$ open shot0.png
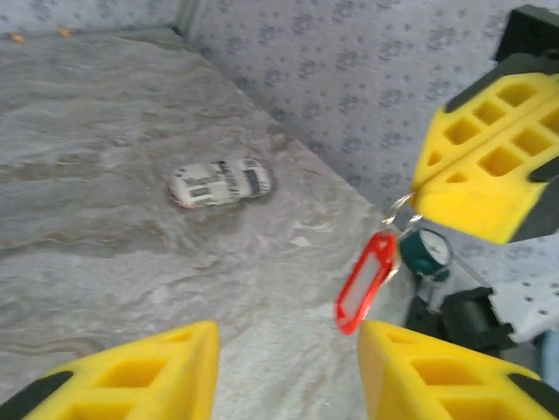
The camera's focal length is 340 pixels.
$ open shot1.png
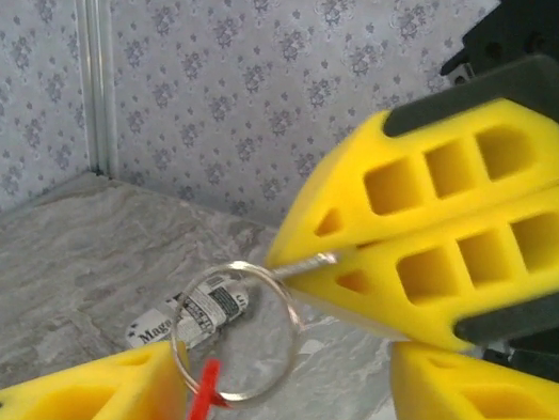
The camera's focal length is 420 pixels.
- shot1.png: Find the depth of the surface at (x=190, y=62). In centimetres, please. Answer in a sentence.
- The camera is separated from the surface at (x=190, y=62) by 73.1 cm.
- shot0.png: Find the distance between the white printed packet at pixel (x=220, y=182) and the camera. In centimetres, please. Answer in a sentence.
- The distance between the lens and the white printed packet at pixel (x=220, y=182) is 47.8 cm.
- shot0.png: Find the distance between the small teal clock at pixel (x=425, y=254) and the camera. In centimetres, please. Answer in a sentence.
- The small teal clock at pixel (x=425, y=254) lies at roughly 61.0 cm from the camera.
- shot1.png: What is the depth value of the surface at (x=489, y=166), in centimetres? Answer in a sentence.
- The estimated depth of the surface at (x=489, y=166) from the camera is 9.0 cm.
